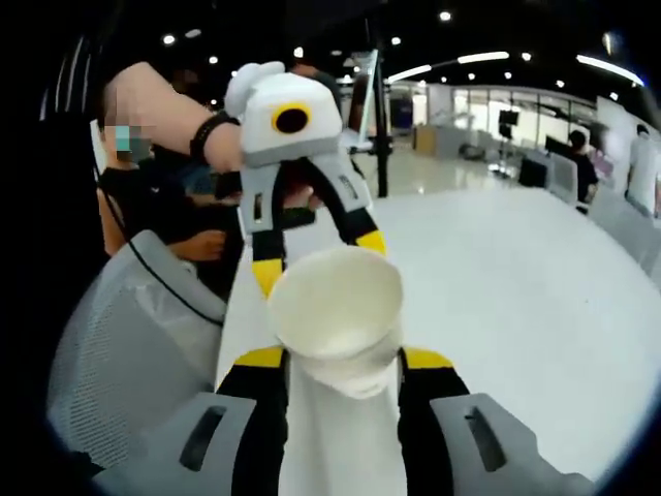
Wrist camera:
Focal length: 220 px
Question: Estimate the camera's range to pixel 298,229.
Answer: 45.6 centimeters

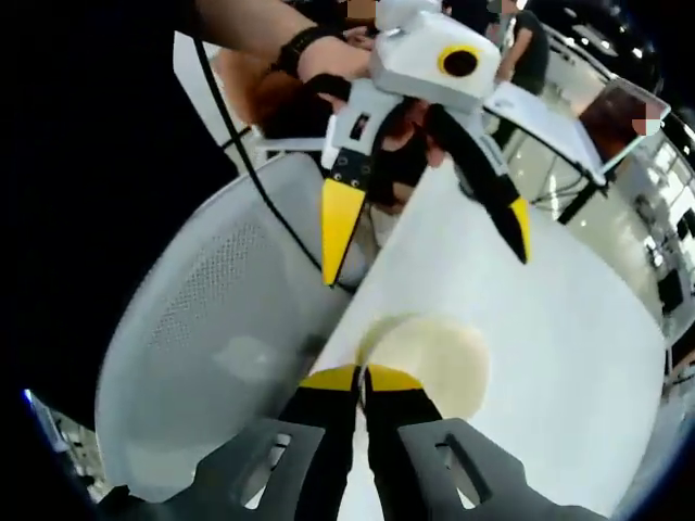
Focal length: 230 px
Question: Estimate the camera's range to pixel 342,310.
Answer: 28.2 centimeters

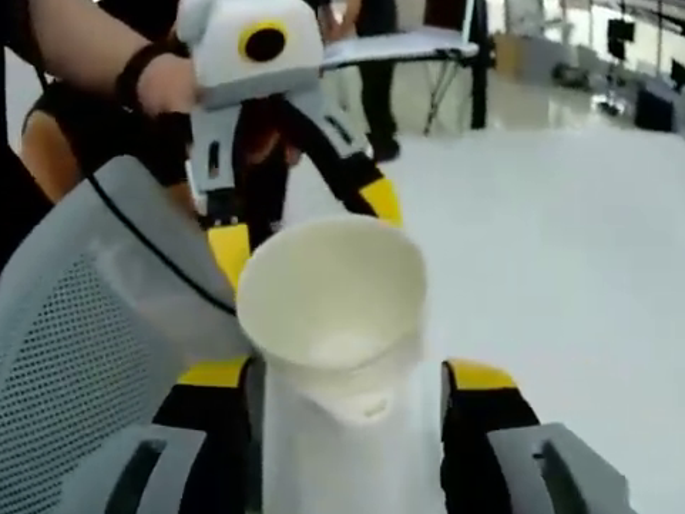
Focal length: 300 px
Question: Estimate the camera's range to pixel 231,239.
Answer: 14.8 centimeters

